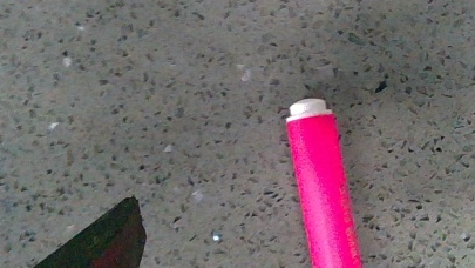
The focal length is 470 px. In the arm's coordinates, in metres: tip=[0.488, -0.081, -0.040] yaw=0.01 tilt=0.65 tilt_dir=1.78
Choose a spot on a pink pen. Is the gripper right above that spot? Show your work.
Pink pen: pixel (312, 124)
Going straight down, the gripper lands at: (333, 197)
Gap right in the picture ≈ -0.007 m
Gap up in the picture ≈ 0.024 m
Picture right, in the arm's axes = (cos(yaw), sin(yaw)) = (cos(0.01), sin(0.01)) = (1.000, 0.010)
Picture up, in the arm's axes = (-sin(yaw), cos(yaw)) = (-0.010, 1.000)
Move = gap right × picture right + gap up × picture up = -0.007 × (1.000, 0.010) + 0.024 × (-0.010, 1.000) = (-0.007, 0.024) m
New position = tip + move = (0.488, -0.081) + (-0.007, 0.024) = (0.481, -0.057) m
Distance to move = √((-0.007)² + 0.024²) = 0.025 m
Lined up (within 0.02 m)? 0.025 ≥ 0.02, so no
